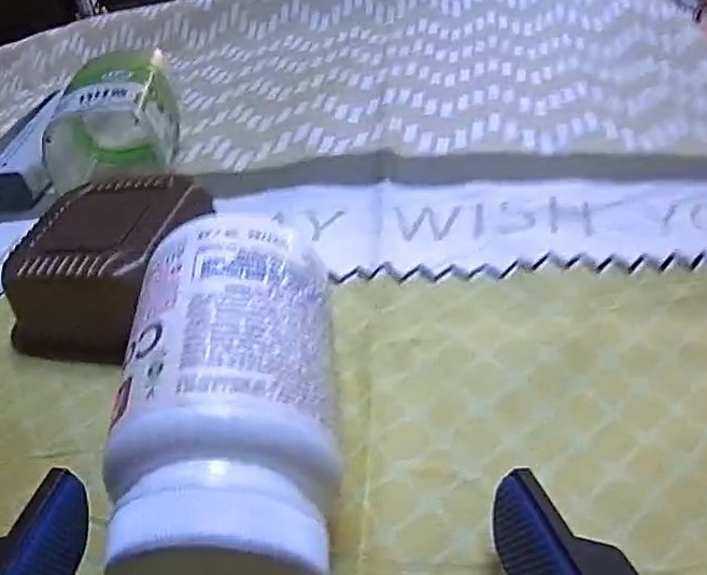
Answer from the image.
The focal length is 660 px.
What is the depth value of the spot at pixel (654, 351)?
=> 16.0 cm or so.
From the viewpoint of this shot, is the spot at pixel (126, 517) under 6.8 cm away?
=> no
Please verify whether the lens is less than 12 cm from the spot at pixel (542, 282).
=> no
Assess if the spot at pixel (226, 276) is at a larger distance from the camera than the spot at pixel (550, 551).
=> yes
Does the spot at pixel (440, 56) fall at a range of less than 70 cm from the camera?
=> yes
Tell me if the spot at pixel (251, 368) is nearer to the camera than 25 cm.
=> yes
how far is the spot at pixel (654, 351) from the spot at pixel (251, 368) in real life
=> Roughly 10.8 cm.
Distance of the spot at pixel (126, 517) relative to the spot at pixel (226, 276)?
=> Best guess: 5.0 cm.
